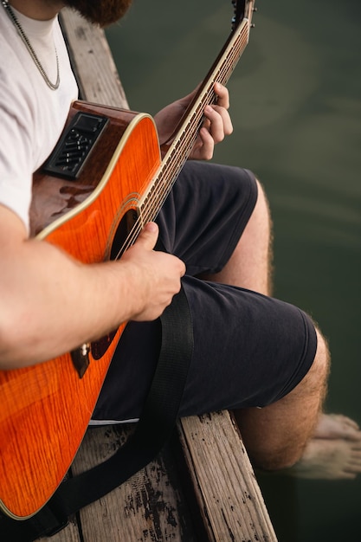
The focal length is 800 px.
The length of the guitar neck at [194, 121] is about 0.4 m.
The Euclidean distance from the guitar neck at [194, 121] to the dark blue shorts at [221, 312] measures 0.4 m.
The real width of the dark blue shorts at [221, 312] is roughly 0.4 m.
